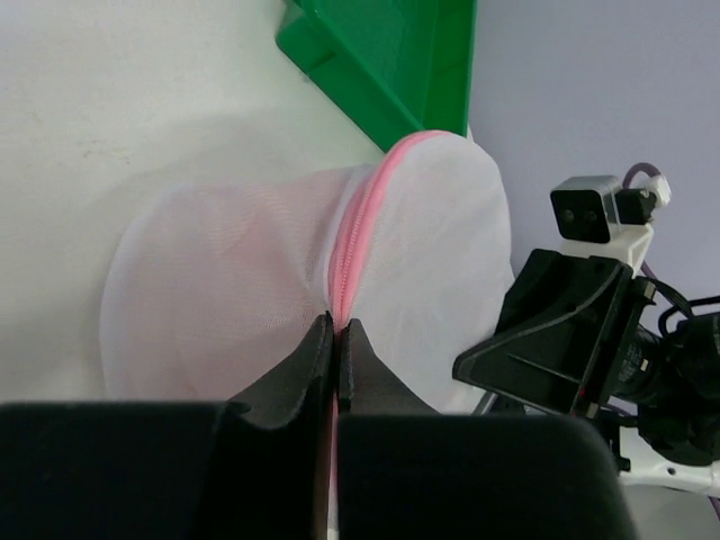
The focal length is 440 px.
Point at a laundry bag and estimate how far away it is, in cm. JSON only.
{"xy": [396, 244], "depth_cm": 19.8}
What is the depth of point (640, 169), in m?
0.615
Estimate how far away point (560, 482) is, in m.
0.030
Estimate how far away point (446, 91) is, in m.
0.556
